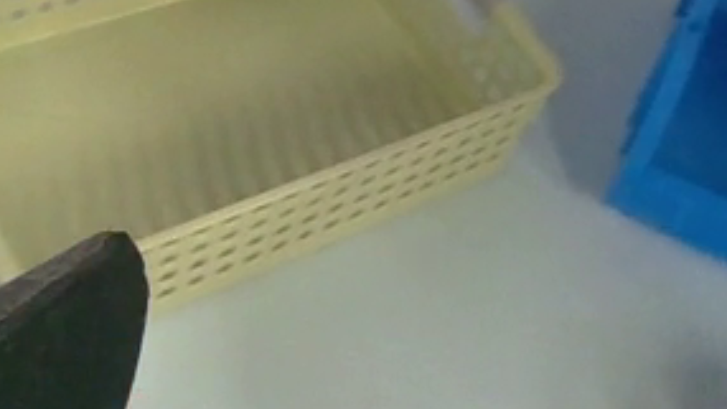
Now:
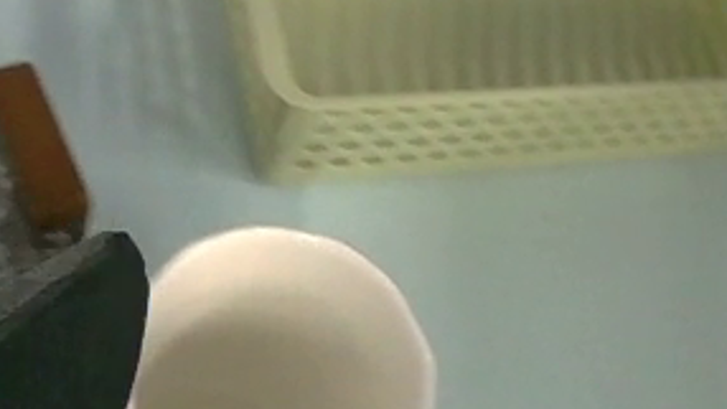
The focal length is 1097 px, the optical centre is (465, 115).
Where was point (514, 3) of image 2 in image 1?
[247, 115]
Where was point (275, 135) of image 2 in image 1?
hidden
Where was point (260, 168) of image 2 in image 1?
hidden
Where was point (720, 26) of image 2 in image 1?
[440, 73]
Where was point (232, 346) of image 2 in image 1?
out of view
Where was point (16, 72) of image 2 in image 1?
out of view
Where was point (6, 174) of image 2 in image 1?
out of view
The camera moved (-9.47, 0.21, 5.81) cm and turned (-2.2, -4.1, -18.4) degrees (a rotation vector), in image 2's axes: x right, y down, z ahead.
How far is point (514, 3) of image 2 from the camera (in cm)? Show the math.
In image 1: (247, 115)
Lens distortion: small
Corrected for the turn = (247, 115) rotated by (2.2, 4.1, 18.4) degrees = (344, 18)
Parallax in x = 344 - 514 = -170 px
Pixels from centre = 344 - 465 = -121 px
Depth = (focal length · move right - pixels from centre · move ahead) / parallax = (1097 · (-9.47) - (-121) · 5.81) / (-170) = (-10388.59 - (-703.01)) / (-170) = -9685.58 / (-170) = 57.0 cm
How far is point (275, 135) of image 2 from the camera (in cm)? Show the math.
In image 1: hidden, so can't triangulate
Depth by eye ≈ 42.5 cm
